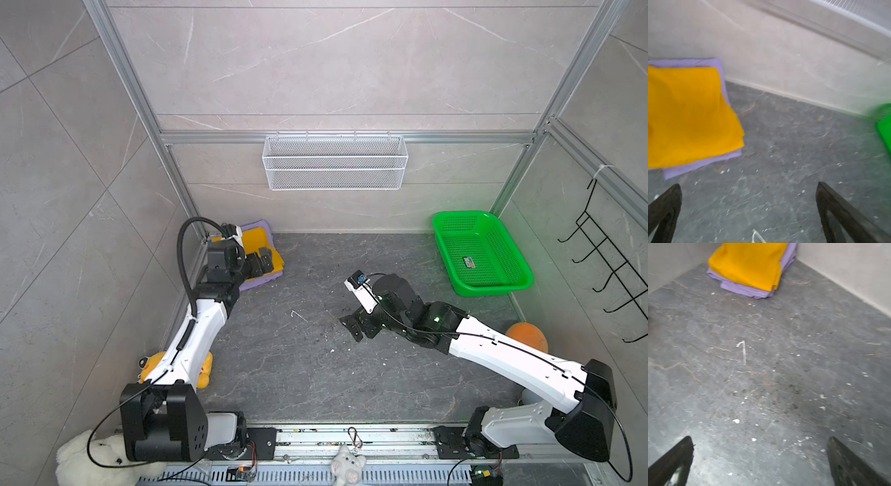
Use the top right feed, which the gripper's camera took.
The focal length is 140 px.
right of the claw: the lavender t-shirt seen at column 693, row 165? no
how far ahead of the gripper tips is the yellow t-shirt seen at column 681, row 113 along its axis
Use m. 0.197
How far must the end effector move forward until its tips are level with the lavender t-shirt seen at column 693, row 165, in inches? 6.3
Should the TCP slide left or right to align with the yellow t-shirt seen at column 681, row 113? left
